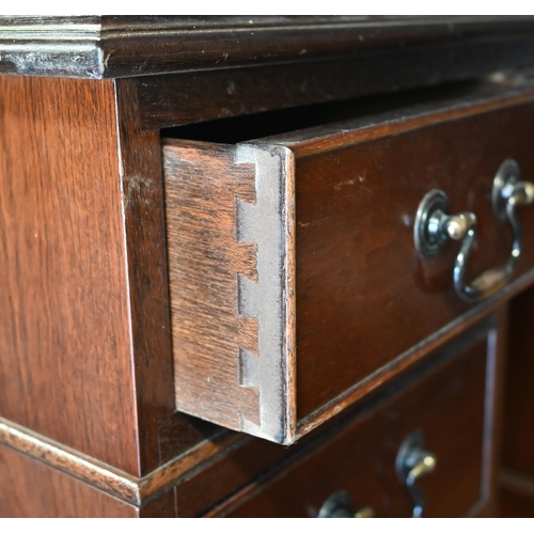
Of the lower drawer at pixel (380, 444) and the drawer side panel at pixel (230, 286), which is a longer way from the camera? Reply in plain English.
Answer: The lower drawer is more distant.
